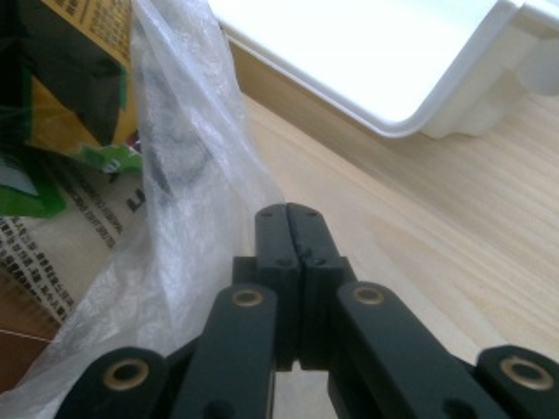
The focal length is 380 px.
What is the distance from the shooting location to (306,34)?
0.718 feet

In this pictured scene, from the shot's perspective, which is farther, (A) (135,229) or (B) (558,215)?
(B) (558,215)

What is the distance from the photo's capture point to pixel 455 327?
0.157 meters

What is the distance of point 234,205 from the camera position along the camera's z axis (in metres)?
0.143

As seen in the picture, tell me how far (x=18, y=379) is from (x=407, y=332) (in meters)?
0.132

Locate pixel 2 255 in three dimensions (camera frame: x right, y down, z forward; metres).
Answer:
(-0.115, 0.019, 0.149)

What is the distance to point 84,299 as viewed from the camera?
0.461 ft

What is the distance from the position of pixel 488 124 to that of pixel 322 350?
5.88 inches

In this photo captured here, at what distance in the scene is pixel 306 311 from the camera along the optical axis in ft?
0.265

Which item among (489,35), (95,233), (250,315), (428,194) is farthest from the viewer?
(428,194)

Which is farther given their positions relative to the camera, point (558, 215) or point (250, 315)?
point (558, 215)

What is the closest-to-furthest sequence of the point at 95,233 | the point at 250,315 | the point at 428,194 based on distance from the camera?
1. the point at 250,315
2. the point at 95,233
3. the point at 428,194

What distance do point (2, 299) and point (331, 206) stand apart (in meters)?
0.132

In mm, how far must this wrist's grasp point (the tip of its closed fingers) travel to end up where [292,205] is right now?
9

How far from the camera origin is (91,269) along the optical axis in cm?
15.0

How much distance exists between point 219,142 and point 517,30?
104mm

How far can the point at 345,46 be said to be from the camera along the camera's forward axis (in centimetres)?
21.7

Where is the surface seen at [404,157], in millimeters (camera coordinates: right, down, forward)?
(60, -25, 188)

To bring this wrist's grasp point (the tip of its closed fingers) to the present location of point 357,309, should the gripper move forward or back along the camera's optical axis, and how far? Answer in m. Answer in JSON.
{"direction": "back", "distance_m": 0.044}

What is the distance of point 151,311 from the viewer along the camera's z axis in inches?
5.38

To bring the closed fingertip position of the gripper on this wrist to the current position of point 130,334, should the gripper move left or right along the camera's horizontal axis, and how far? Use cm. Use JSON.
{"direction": "left", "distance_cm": 5.4}

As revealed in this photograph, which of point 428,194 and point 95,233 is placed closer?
point 95,233

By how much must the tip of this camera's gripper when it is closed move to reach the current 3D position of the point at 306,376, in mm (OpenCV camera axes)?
(9, 54, 26)

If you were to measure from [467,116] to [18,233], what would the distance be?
201 mm

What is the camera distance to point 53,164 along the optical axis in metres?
0.170

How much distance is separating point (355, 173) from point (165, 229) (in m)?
0.093

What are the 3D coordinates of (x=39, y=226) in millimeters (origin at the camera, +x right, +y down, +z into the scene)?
(-104, 7, 157)
